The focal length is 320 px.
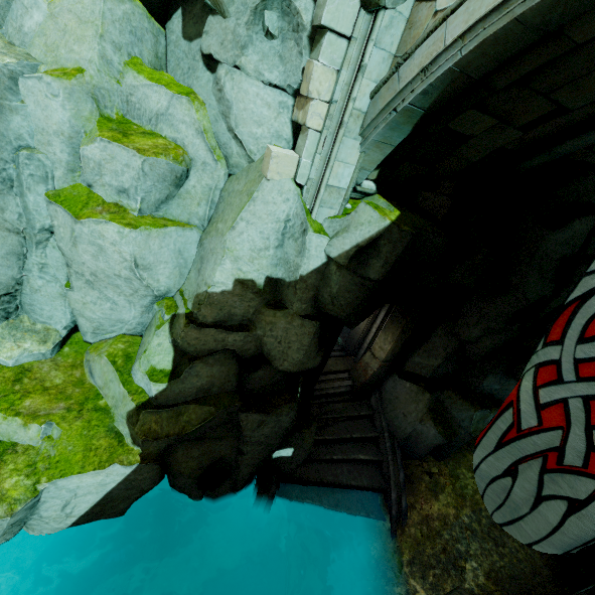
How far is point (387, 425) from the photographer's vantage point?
10.5 metres

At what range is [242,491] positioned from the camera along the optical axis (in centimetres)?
895

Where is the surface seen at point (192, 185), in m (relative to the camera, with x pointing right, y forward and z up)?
(-2.06, 6.45, 2.21)

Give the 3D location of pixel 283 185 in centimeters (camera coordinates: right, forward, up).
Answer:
(-23, 553, 191)

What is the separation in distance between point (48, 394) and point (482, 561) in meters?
11.3

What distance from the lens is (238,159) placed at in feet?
20.1

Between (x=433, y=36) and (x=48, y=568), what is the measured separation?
11.8 m

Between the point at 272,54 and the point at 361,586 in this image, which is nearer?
the point at 272,54

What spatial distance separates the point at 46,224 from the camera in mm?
6406

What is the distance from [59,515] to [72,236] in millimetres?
5513

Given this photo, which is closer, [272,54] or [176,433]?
[272,54]

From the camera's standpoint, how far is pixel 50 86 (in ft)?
18.2

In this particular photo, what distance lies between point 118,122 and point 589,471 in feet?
27.2

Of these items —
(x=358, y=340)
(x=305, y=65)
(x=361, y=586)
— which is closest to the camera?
(x=305, y=65)

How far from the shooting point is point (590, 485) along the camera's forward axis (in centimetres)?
272

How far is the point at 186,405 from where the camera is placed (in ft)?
21.8

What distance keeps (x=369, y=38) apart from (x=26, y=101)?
582cm

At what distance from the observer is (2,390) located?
6308 mm

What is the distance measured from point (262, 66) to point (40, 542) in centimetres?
1074

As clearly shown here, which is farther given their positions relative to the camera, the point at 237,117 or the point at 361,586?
the point at 361,586

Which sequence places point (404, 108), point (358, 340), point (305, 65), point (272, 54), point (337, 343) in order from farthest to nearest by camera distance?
point (337, 343)
point (358, 340)
point (272, 54)
point (305, 65)
point (404, 108)

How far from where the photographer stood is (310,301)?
6381 millimetres

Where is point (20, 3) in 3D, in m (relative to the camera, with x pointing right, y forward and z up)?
(-4.90, 5.89, 5.21)
